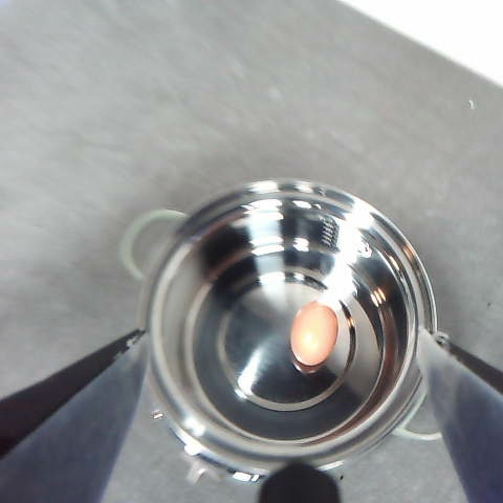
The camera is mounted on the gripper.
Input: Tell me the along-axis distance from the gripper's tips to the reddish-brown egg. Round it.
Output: 24 cm.
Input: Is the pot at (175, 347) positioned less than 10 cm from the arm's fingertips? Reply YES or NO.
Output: NO.
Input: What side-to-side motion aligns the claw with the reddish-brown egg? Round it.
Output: Right: 2 cm.
